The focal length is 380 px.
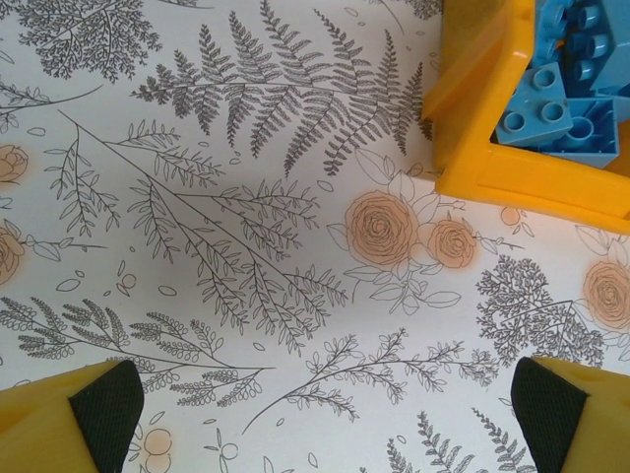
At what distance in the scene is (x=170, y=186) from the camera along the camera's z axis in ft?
0.58

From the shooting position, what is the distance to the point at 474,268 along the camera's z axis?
206 mm

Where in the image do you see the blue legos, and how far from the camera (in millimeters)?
[561,109], 170 millimeters

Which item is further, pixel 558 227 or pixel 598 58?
pixel 558 227

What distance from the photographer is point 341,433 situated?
173 millimetres

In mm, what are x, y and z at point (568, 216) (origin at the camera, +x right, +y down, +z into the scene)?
(126, -10, 191)

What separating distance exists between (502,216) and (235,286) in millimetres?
153

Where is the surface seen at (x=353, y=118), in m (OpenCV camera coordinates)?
(0.019, -0.064, 0.208)

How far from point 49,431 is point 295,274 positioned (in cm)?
12.4

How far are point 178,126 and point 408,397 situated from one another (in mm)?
171

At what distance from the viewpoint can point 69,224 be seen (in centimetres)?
16.5

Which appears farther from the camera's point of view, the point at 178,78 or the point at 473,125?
the point at 178,78

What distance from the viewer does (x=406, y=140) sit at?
21.3 cm

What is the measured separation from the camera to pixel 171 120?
185 mm

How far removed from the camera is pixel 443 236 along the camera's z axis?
0.21 m

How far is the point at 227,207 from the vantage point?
0.599ft

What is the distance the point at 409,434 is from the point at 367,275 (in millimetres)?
77

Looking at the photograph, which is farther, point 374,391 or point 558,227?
point 558,227
